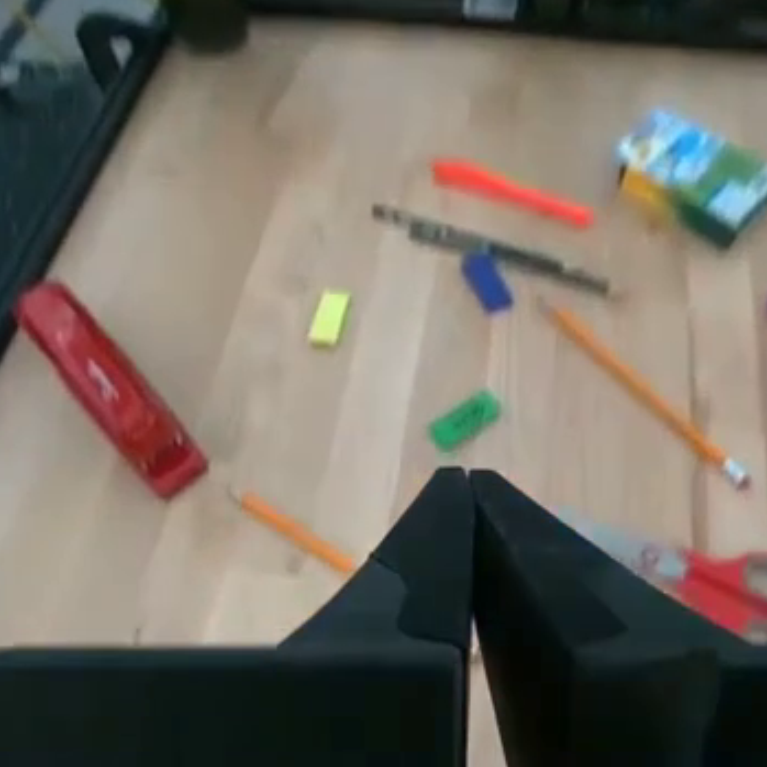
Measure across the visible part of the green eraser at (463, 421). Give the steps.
Physical span: about 5.1 cm
Edge pixels: (433, 442), (495, 400)
Span in pixels = sqrt((495 - 433)^2 + (442 - 400)^2) = 75 px
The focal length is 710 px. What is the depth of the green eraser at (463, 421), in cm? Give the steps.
Depth = focal length * physical span / span in pixels = 710 * 5.1 / 75 = 48.3 cm
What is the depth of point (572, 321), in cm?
51.3
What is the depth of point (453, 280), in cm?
53.7
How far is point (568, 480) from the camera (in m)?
0.456
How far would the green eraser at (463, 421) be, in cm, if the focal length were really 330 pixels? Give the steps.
Depth = focal length * physical span / span in pixels = 330 * 5.1 / 75 = 22.4 cm
